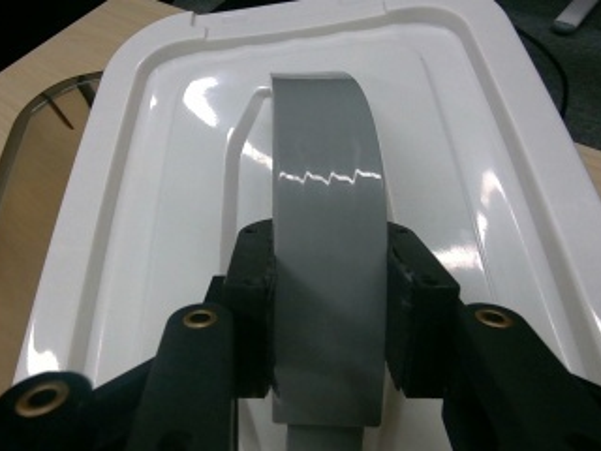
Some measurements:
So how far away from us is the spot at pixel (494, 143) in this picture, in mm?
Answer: I'd say 135 mm.
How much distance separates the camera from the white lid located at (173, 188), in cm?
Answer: 14.6 cm from the camera.
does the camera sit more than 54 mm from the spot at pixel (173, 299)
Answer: yes
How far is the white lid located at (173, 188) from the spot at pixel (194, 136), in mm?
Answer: 27 mm or so.
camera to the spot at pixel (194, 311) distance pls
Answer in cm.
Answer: Somewhere near 6.8 cm.
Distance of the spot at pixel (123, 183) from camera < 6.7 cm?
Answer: no
